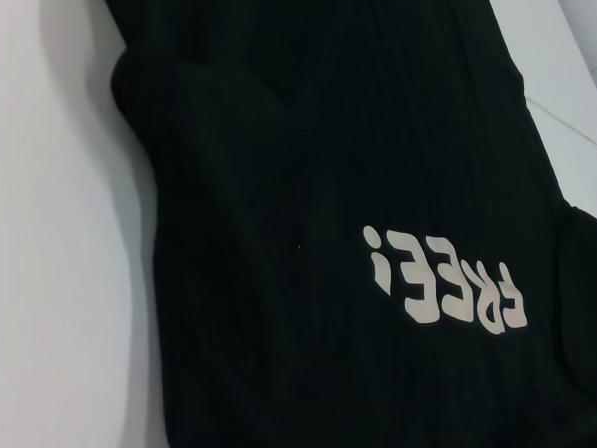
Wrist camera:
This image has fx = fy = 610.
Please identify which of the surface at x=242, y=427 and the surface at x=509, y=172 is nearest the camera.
The surface at x=242, y=427
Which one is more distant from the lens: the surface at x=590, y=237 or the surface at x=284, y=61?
The surface at x=590, y=237
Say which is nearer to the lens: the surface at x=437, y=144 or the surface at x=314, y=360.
The surface at x=314, y=360
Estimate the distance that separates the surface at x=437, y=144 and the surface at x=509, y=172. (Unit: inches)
4.2 inches
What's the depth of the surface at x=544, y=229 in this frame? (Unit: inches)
19.7 inches
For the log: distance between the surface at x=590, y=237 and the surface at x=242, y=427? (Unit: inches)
16.9 inches
